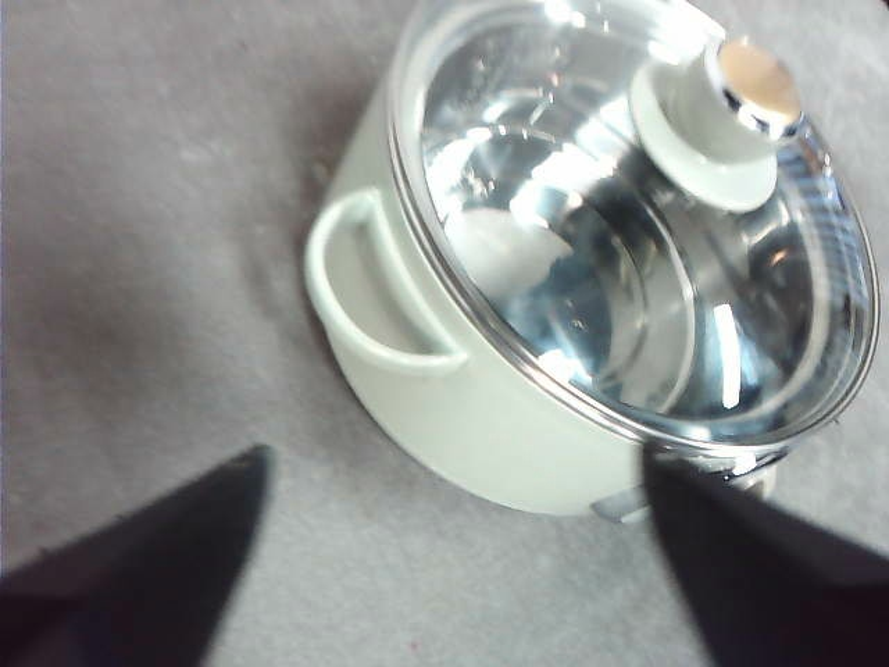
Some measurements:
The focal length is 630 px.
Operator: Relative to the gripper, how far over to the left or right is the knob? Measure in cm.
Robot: right by 8.7
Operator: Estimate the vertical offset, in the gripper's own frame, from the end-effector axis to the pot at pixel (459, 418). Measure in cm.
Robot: down by 4.5
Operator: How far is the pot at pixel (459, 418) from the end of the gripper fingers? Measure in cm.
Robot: 11.2
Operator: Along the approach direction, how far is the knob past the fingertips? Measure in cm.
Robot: 11.0
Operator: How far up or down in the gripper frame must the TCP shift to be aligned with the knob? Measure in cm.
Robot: up by 6.7
